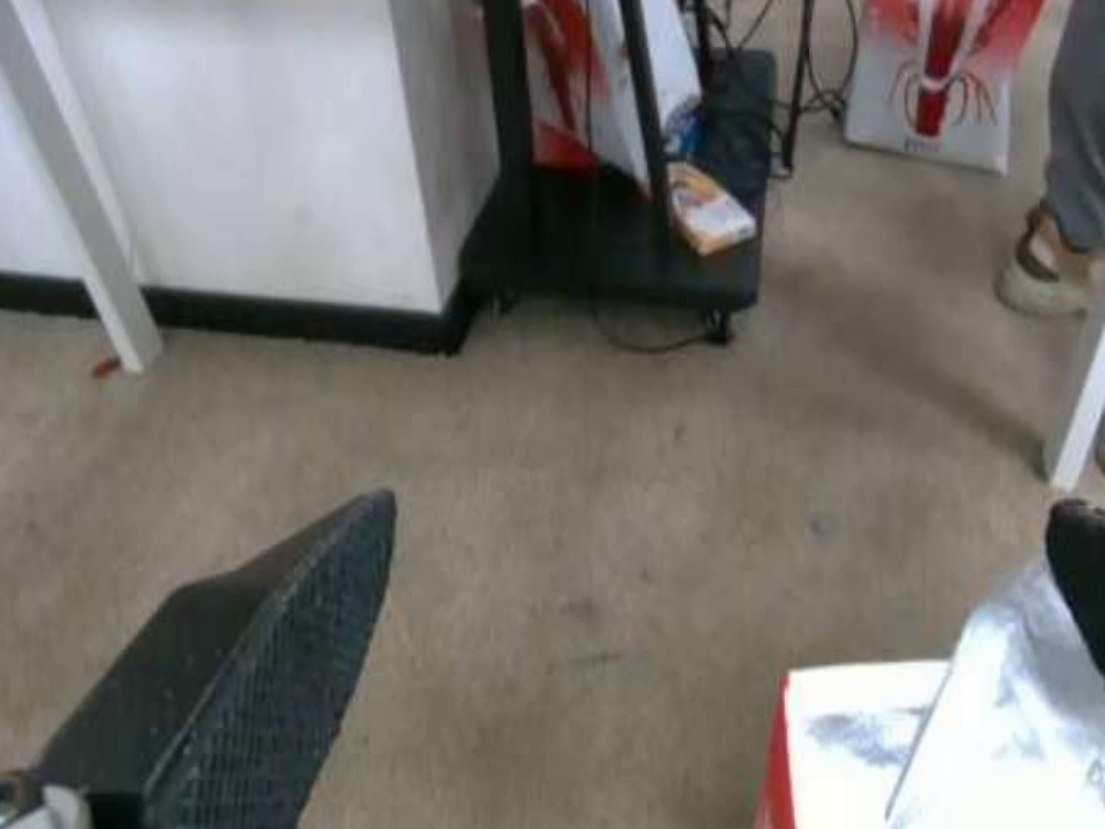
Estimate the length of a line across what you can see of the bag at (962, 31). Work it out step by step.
Real size ≈ 26.9 cm
Opposite edges: (863, 15), (1024, 42)
Size in the image = √((1024 − 863)² + (42 − 15)²) = 163 px
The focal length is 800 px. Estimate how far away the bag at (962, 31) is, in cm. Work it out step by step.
Distance = focal length × real size ÷ size in the image = 800 × 26.9 ÷ 163 = 132.0 cm
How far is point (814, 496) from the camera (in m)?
0.961
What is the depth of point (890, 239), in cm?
131.4
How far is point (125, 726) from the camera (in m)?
0.071
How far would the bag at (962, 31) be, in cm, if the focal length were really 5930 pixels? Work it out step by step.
Distance = focal length × real size ÷ size in the image = 5930 × 26.9 ÷ 163 = 978.6 cm
